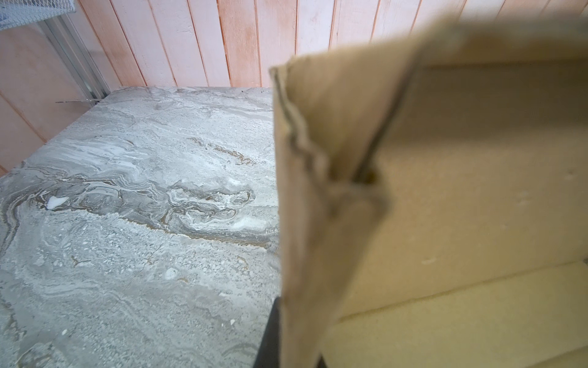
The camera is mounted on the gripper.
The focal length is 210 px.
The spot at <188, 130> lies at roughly 333 millimeters from the camera.
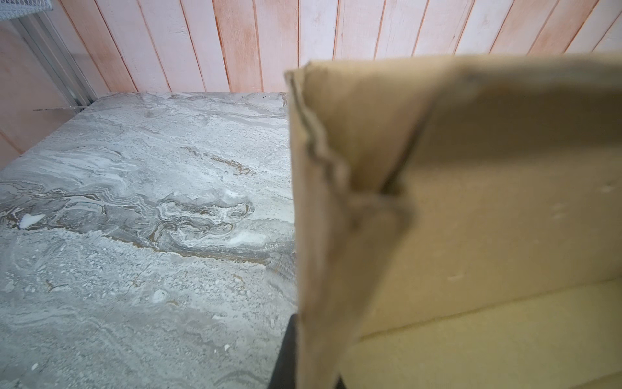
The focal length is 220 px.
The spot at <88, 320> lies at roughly 164 millimeters from the camera.
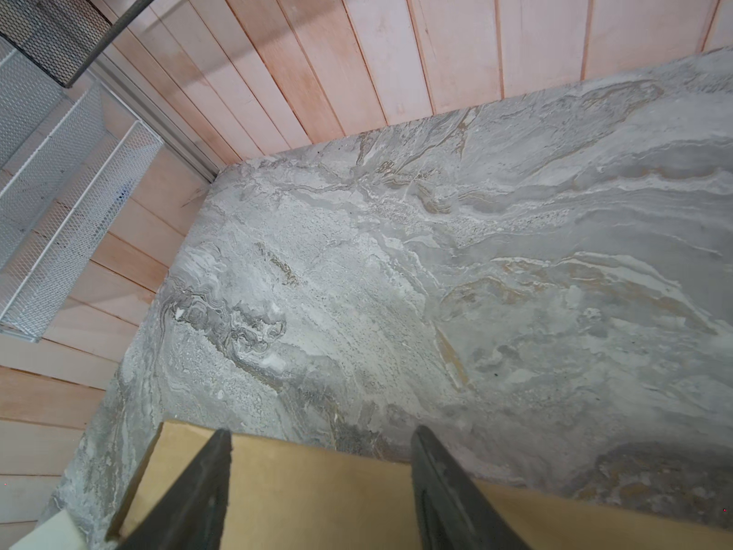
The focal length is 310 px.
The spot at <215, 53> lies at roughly 406 millimeters from the camera.
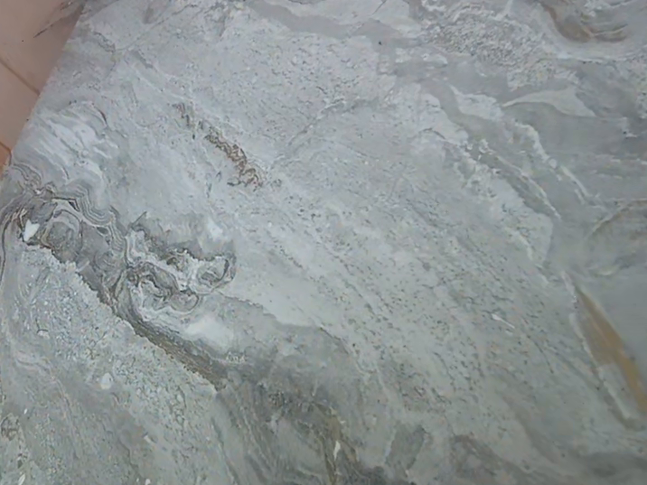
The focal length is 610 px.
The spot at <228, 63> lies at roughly 445 millimeters from the camera.
